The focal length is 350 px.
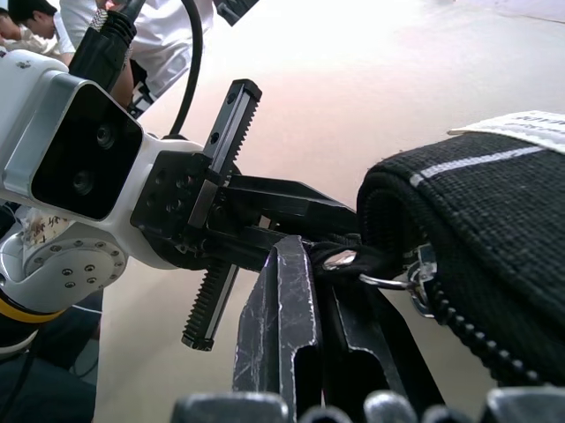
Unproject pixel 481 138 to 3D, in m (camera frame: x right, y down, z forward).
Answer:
(0.048, -0.017, 0.081)

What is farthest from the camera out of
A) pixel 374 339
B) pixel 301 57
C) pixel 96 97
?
pixel 301 57

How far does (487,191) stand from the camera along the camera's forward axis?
66 mm

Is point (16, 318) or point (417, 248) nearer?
point (417, 248)

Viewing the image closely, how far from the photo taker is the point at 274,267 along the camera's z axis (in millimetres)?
75

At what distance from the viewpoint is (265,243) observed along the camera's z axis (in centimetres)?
12.8

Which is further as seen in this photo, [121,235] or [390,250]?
[121,235]

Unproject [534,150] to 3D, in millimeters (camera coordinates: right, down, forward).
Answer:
(54, -13, 73)

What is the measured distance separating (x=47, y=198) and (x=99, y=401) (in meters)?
0.23

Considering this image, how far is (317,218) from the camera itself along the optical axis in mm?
122

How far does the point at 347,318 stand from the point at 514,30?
0.24 metres

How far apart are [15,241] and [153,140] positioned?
120 mm

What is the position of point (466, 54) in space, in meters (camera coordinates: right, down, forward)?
(0.124, -0.104, 0.226)

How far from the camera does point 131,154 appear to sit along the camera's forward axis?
13.5cm

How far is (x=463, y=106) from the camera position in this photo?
0.677 feet

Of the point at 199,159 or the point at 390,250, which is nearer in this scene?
the point at 390,250

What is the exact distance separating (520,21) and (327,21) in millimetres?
211

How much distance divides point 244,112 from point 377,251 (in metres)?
0.10

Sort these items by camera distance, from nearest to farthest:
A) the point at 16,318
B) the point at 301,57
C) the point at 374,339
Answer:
1. the point at 374,339
2. the point at 16,318
3. the point at 301,57

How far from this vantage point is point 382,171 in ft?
0.23

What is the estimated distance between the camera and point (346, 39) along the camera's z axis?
332 mm

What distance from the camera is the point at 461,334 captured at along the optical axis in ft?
0.21

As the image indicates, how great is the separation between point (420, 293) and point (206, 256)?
0.10 m
